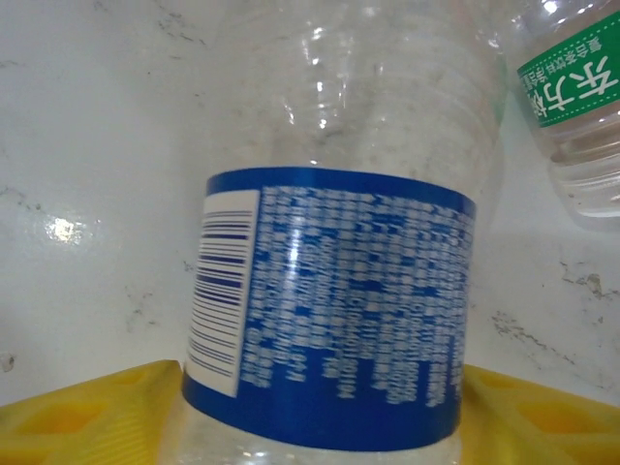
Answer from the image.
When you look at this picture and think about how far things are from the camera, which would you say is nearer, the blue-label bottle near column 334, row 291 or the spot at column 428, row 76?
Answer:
The blue-label bottle near column 334, row 291, I think.
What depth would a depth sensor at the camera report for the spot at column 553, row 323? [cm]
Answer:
The depth is 12 centimetres.
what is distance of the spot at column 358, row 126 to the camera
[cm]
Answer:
Roughly 12 centimetres from the viewpoint.
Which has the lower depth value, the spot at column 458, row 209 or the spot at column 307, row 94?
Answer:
Looks like the spot at column 458, row 209.
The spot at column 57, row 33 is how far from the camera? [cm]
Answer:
Approximately 11 centimetres.
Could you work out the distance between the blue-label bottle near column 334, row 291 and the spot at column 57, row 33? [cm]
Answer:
Roughly 12 centimetres.
